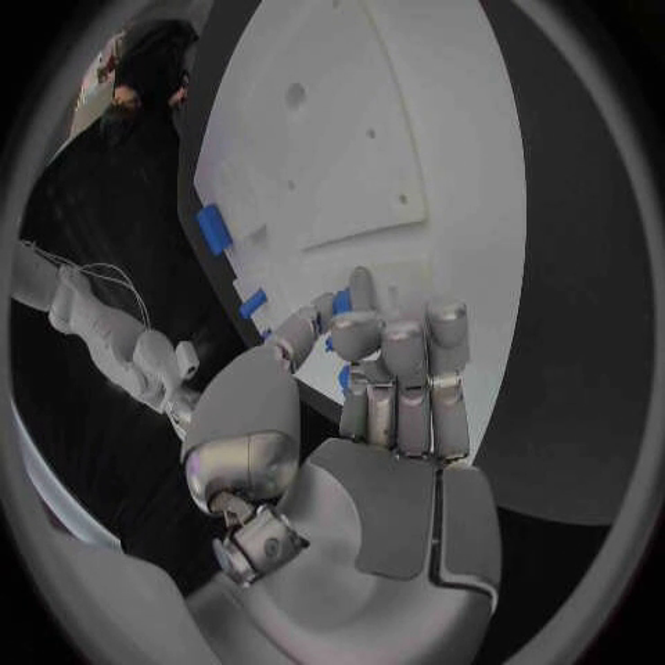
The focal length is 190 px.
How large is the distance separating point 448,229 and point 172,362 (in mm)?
428

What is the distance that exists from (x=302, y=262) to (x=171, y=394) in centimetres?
31.7

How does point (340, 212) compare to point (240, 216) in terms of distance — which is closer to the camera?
point (340, 212)

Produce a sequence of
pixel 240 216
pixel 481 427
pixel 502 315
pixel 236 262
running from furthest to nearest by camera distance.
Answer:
pixel 236 262 → pixel 240 216 → pixel 481 427 → pixel 502 315

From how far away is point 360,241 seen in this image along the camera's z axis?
12.3cm

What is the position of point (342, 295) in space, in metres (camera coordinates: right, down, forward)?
(0.005, -0.020, 0.130)

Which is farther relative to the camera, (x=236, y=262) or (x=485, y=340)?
(x=236, y=262)

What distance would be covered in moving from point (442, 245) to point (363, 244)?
53mm

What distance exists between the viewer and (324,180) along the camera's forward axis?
10.4 centimetres

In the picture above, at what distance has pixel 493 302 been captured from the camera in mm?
86

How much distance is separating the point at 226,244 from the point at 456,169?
0.905ft

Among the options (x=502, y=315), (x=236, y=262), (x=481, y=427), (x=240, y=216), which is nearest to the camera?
(x=502, y=315)

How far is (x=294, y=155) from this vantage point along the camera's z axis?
106mm

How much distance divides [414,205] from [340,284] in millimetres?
78

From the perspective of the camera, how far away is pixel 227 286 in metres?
0.408

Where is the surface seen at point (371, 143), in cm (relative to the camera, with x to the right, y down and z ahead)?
(1.9, -7.8, 7.7)

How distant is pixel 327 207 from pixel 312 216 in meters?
0.017

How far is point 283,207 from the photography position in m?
0.141

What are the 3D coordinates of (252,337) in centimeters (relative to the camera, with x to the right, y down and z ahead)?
(-22.9, 1.3, 49.1)

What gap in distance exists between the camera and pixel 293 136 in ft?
0.326

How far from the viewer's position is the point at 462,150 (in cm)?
6.0

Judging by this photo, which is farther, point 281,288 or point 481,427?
point 281,288

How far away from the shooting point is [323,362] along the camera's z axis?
265 mm
